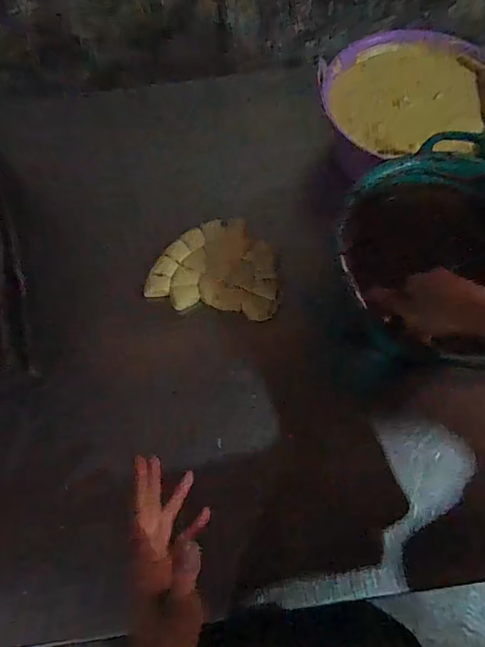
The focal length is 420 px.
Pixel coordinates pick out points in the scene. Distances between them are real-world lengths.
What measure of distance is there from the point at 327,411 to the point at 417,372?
0.433 feet

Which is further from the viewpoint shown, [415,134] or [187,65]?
[187,65]

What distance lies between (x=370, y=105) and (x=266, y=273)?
311 mm

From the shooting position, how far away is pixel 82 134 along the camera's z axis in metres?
1.152

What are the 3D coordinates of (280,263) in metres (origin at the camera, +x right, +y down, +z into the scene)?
(0.058, -0.091, 0.636)

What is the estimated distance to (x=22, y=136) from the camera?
3.623ft

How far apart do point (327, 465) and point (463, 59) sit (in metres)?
0.638

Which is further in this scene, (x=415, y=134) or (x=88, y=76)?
(x=88, y=76)

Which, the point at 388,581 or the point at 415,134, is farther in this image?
the point at 415,134

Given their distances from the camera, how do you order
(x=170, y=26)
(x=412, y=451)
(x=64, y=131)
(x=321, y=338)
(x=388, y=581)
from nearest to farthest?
1. (x=388, y=581)
2. (x=412, y=451)
3. (x=321, y=338)
4. (x=170, y=26)
5. (x=64, y=131)

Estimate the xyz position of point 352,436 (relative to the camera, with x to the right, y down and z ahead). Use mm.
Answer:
(150, 154, 573)

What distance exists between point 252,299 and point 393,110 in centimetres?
36.7

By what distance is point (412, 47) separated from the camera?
63.7 centimetres

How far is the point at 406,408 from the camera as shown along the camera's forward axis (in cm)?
55.9

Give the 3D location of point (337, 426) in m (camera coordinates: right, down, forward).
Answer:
(0.132, 0.143, 0.582)

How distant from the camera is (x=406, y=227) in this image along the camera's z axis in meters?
0.573

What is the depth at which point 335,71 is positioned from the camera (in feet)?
2.138

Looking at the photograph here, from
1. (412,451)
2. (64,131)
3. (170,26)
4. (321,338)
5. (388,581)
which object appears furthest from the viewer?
(64,131)

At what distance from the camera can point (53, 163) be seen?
3.820 ft

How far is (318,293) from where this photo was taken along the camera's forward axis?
61.8 cm

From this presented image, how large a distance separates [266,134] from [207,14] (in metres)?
0.321

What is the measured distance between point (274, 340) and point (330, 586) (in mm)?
313

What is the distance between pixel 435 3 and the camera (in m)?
1.055
